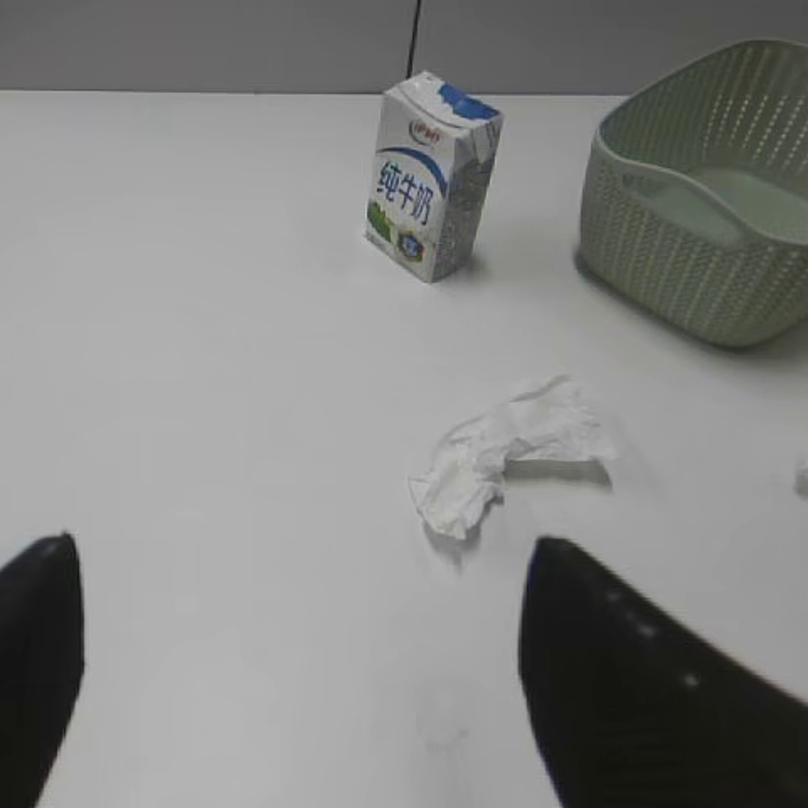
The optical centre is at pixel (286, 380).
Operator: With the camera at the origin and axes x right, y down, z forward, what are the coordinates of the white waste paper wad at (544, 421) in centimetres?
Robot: [13.4, 2.2, 43.2]
